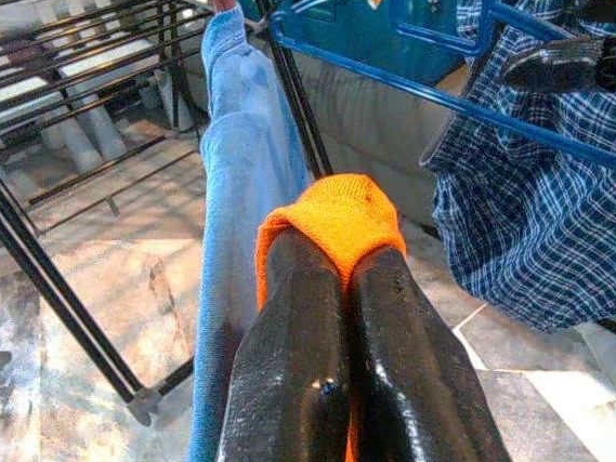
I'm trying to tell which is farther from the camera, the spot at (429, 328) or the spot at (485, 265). the spot at (485, 265)
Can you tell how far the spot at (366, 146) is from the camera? 101.7 centimetres
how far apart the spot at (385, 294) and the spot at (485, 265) 52.4 centimetres
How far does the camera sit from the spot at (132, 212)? 119.0 centimetres
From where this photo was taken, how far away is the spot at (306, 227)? 8.1 centimetres
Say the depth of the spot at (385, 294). 6.8 centimetres
